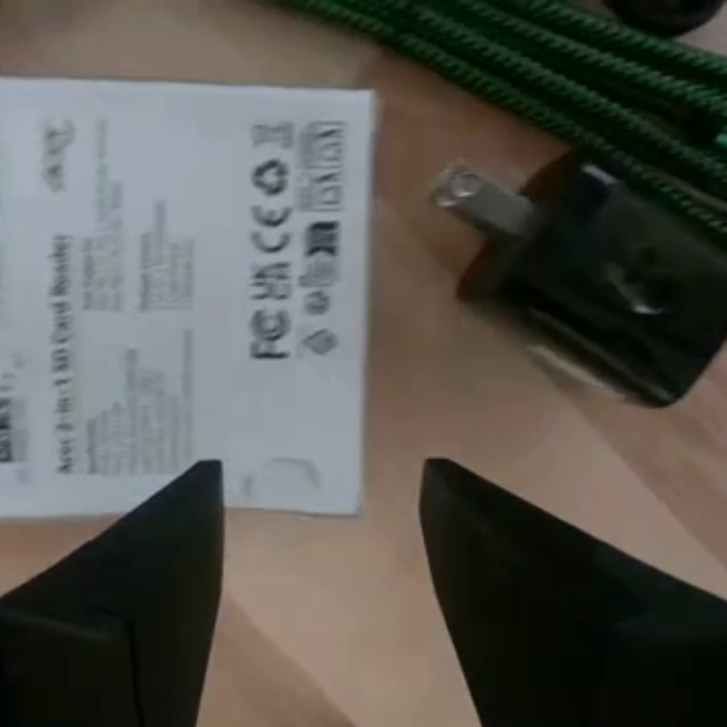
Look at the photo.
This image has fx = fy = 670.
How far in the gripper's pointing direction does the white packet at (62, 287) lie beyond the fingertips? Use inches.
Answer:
1.0 in
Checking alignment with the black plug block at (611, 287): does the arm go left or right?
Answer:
right
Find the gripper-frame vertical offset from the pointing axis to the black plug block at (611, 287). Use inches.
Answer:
up by 1.2 in
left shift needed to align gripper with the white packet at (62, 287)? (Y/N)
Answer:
Y
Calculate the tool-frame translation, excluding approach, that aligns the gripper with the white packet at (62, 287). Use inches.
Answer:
left by 1.9 in / up by 1.1 in
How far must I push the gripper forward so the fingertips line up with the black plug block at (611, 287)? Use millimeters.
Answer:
14 mm
